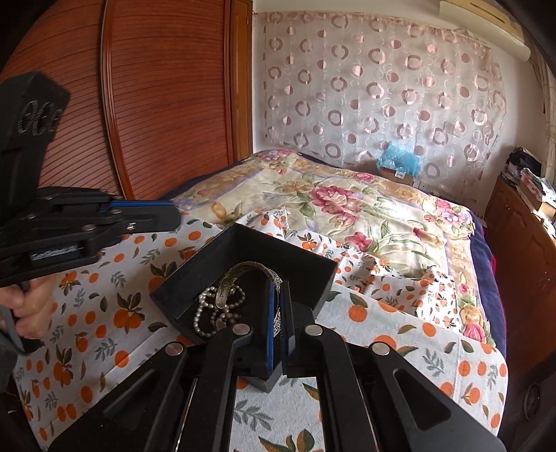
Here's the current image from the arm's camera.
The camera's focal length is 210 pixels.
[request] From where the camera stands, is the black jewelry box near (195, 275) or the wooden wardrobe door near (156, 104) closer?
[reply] the black jewelry box
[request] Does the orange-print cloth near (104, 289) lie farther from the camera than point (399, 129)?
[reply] no
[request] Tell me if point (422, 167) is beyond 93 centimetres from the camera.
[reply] yes
